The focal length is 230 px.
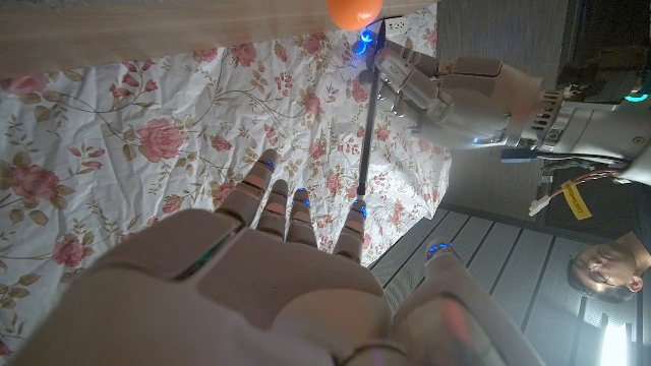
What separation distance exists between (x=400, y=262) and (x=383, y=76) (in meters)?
2.016

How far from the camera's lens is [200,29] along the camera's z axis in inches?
15.09

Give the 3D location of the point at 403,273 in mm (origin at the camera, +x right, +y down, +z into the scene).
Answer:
(619, 643, 1911)

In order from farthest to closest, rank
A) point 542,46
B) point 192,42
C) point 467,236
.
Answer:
point 467,236 > point 542,46 > point 192,42

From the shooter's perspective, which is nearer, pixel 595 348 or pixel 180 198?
pixel 180 198

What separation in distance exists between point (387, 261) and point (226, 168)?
70.10 inches

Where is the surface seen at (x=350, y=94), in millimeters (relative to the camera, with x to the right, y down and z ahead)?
(68, -293, 744)

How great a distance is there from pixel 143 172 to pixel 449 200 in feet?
8.278

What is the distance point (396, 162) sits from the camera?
3.072 feet

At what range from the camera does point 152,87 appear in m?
0.461

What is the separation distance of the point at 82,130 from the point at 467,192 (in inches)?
99.13

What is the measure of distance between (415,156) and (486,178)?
1.374 m

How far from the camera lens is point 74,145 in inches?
16.13

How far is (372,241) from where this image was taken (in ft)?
3.179

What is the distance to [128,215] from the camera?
0.470m

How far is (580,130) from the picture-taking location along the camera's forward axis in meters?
0.201

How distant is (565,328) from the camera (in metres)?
1.198

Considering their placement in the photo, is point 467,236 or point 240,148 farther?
point 467,236

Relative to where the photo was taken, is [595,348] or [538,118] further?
[595,348]

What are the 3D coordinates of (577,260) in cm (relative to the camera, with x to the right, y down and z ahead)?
(129.9, 33.8, 119.6)

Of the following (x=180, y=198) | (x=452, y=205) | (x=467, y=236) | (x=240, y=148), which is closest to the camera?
(x=180, y=198)

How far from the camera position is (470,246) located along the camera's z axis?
75.45 inches

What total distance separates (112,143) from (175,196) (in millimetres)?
142
